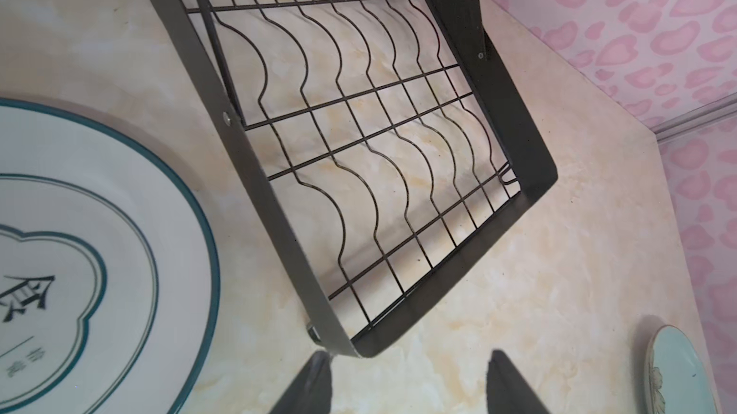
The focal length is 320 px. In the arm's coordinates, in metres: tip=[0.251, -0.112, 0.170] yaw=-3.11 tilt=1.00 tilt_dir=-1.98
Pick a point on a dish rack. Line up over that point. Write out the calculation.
Dish rack: at (321, 18)
Going straight down, the gripper lands at: (273, 350)
Error right in the image ≈ 0.001 m
Error up in the image ≈ 0.271 m
Image right, in the arm's axes = (cos(yaw), sin(yaw)) = (cos(-3.11), sin(-3.11)) = (-1.000, -0.032)
Image up, in the arm's axes = (-sin(yaw), cos(yaw)) = (0.032, -1.000)
Move = error right × image right + error up × image up = 0.001 × (-1.000, -0.032) + 0.271 × (0.032, -1.000) = (0.008, -0.271) m
Target = tip + move = (0.251, -0.112) + (0.008, -0.271) = (0.259, -0.383) m
Distance to move = √(0.008² + (-0.271)²) = 0.271 m
Lined up before the move (within 0.02 m)? 0.271 ≥ 0.02, so no
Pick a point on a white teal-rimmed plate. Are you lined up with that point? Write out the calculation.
White teal-rimmed plate: at (89, 261)
Going straight down, the gripper lands at: (273, 350)
Error right in the image ≈ -0.106 m
Error up in the image ≈ 0.045 m
Image right, in the arm's axes = (cos(yaw), sin(yaw)) = (cos(-3.11), sin(-3.11)) = (-1.000, -0.032)
Image up, in the arm's axes = (-sin(yaw), cos(yaw)) = (0.032, -1.000)
Move = error right × image right + error up × image up = -0.106 × (-1.000, -0.032) + 0.045 × (0.032, -1.000) = (0.107, -0.042) m
Target = tip + move = (0.251, -0.112) + (0.107, -0.042) = (0.358, -0.154) m
Distance to move = √(0.107² + (-0.042)²) = 0.115 m
Lined up (within 0.02 m)? 0.115 ≥ 0.02, so no
